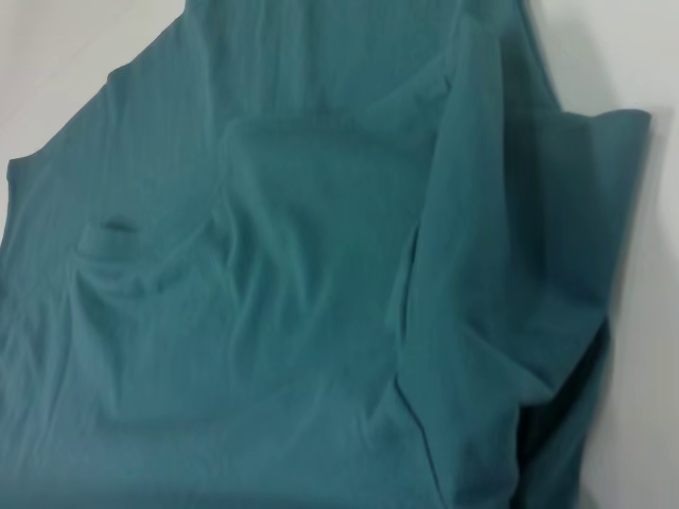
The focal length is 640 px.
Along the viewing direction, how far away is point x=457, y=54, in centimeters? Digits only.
29.8
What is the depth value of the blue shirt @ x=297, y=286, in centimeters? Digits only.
32.9
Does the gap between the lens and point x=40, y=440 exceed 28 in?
no
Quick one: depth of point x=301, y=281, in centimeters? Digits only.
32.8
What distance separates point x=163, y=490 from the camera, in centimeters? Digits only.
35.9
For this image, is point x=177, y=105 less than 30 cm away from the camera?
no
